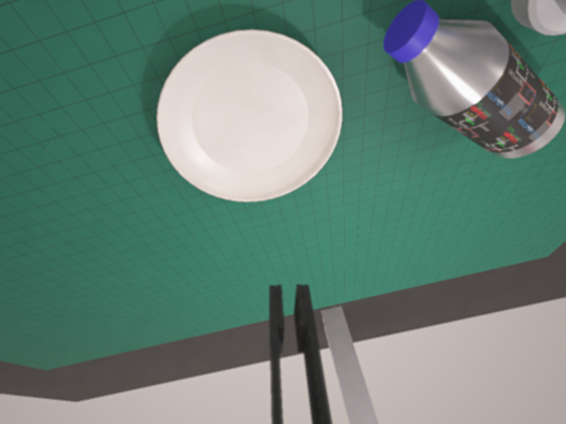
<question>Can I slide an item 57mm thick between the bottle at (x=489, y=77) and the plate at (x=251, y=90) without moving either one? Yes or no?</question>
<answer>No</answer>
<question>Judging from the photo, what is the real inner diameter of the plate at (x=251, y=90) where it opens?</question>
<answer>About 147mm</answer>
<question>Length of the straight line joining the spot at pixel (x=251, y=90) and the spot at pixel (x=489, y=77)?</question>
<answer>About 163mm</answer>
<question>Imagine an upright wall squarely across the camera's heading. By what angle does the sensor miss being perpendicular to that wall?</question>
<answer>About 49 deg</answer>
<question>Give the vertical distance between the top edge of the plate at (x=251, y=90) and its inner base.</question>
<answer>About 17mm</answer>
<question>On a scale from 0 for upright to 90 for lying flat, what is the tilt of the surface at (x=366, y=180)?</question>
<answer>About 90 deg</answer>
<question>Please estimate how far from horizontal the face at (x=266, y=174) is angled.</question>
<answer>About 20 deg</answer>
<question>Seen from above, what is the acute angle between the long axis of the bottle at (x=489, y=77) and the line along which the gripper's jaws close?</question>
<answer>About 28 deg</answer>
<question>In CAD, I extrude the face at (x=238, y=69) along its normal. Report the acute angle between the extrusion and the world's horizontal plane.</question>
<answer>About 90 deg</answer>
